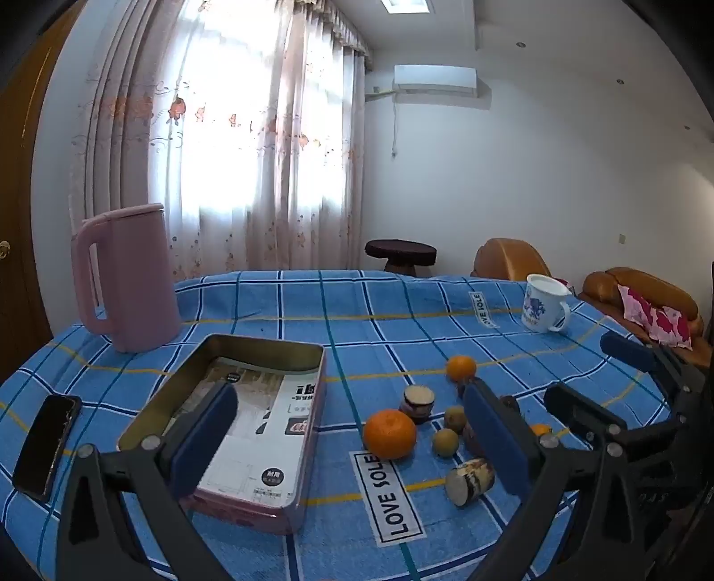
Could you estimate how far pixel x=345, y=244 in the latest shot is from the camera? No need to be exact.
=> 2.4 metres
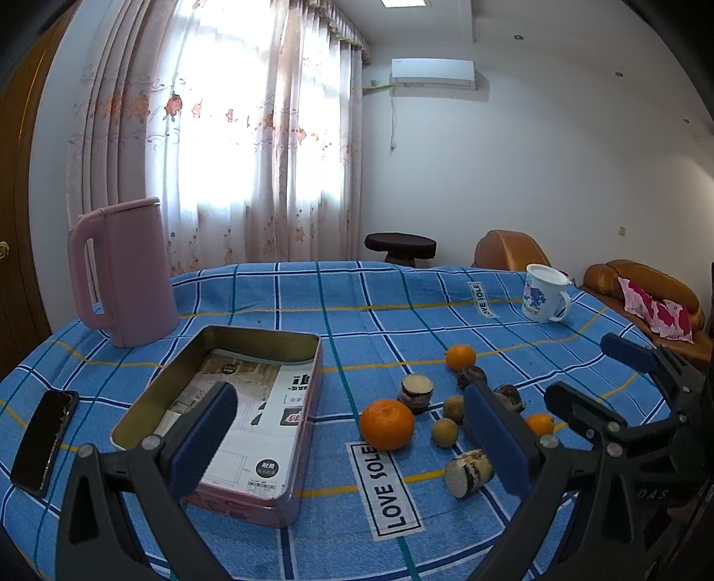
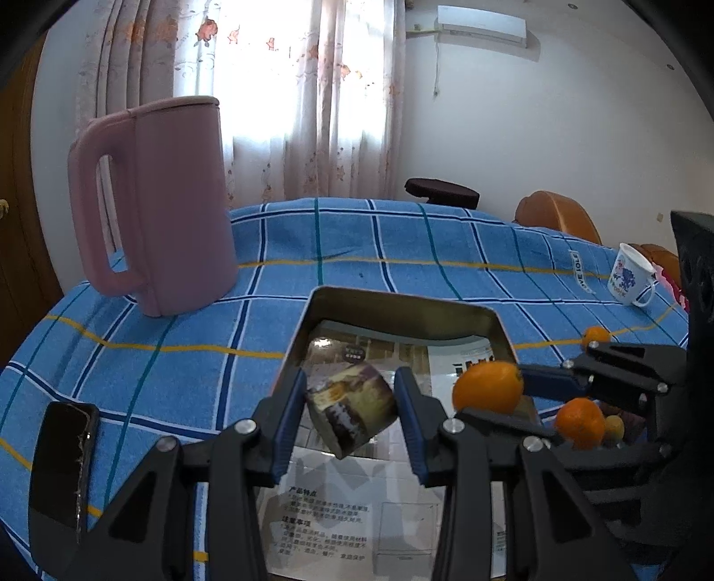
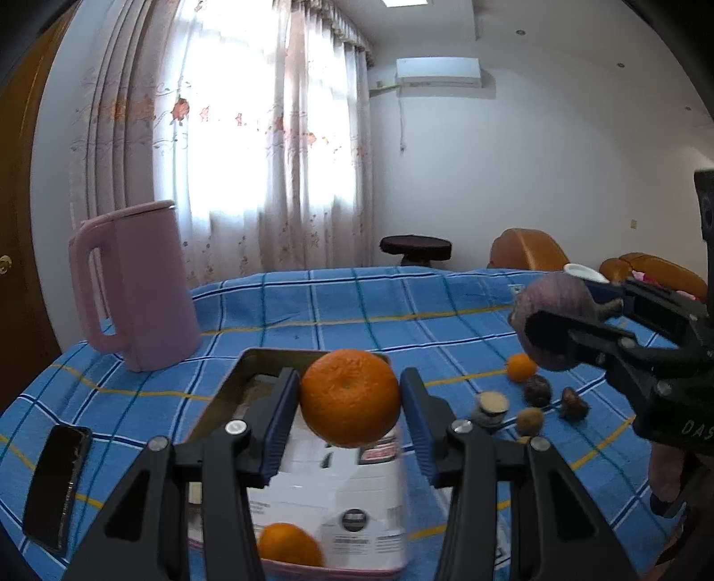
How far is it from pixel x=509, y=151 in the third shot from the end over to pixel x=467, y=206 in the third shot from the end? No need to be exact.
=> 0.7 metres
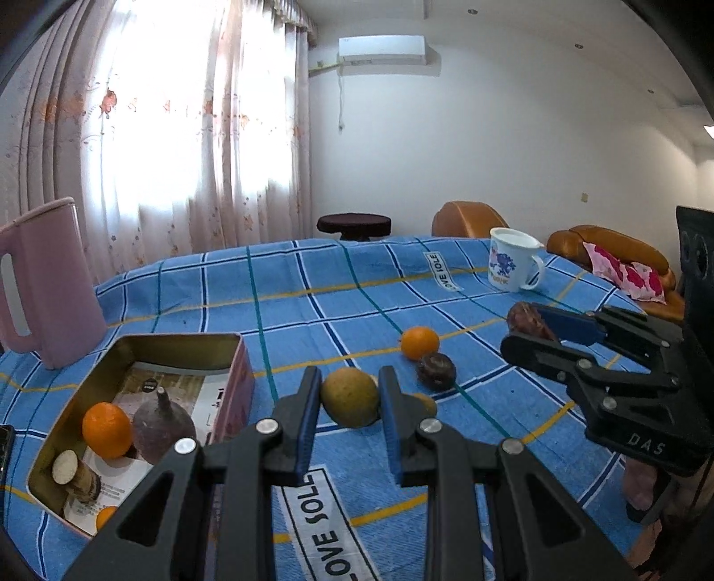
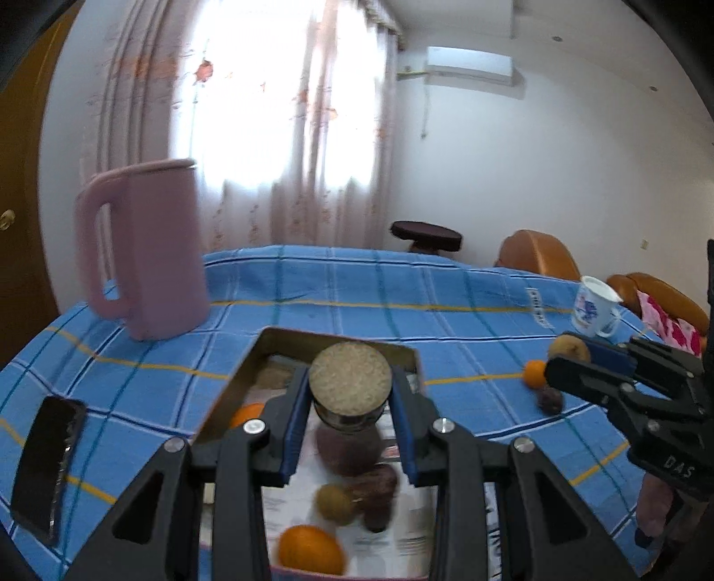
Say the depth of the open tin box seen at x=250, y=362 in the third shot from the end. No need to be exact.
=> 0.3 metres
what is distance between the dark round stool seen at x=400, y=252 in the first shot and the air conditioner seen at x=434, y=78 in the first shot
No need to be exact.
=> 1.8 metres
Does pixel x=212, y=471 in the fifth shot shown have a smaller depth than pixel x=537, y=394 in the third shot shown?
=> Yep
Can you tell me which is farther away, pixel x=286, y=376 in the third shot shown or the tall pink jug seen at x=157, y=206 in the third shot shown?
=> The tall pink jug seen at x=157, y=206 in the third shot shown
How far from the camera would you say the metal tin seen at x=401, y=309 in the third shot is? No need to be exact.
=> 0.2 metres
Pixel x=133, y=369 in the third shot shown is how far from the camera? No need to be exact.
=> 0.2 metres
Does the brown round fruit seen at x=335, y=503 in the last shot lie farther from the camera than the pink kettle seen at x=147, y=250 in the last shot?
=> Nope
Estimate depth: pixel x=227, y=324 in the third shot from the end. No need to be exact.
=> 0.4 metres
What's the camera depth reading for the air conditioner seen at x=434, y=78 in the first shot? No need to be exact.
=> 1.8 metres
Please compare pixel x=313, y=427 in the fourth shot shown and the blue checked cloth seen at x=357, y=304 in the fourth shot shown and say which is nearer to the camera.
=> Pixel x=313, y=427 in the fourth shot shown
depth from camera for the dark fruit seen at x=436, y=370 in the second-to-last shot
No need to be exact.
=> 0.2 metres
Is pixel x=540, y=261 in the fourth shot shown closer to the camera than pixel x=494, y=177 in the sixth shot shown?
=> Yep
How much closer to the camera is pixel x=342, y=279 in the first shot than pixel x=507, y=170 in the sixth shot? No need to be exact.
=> 1.4 metres
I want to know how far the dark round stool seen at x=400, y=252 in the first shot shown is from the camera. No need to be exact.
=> 2.1 metres
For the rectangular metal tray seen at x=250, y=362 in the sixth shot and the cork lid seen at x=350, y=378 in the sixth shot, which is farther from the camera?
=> The rectangular metal tray
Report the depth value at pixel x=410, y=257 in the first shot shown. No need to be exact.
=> 2.1 metres
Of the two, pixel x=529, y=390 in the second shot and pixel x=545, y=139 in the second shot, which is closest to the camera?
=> Pixel x=529, y=390 in the second shot
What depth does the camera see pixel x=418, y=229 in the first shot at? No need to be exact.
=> 2.5 metres
